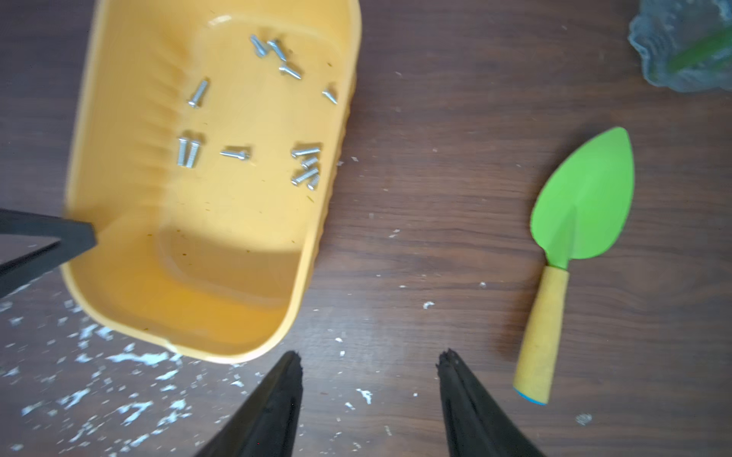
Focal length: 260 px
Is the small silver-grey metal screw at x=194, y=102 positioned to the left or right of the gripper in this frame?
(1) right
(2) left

(2)

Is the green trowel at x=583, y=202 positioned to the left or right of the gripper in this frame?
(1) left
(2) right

(2)

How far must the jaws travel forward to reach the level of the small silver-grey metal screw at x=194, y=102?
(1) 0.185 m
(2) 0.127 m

(1)

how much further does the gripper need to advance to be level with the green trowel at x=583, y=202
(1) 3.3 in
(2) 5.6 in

(2)

